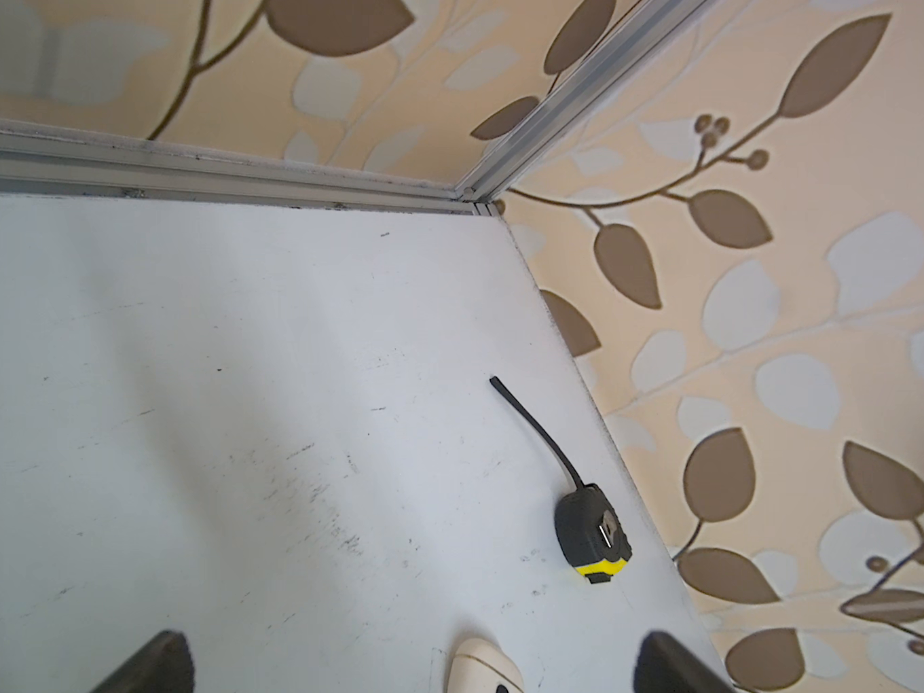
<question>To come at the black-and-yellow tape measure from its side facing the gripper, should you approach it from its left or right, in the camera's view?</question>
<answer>left</answer>
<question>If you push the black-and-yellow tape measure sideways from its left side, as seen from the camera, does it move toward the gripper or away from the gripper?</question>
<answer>away from the gripper</answer>
